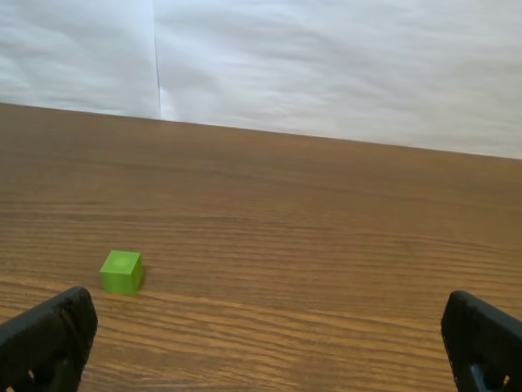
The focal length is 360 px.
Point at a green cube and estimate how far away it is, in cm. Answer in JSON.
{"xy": [122, 268], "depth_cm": 30.3}
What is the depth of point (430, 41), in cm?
53.1
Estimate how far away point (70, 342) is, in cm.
8.6
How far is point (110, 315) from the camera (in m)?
0.29
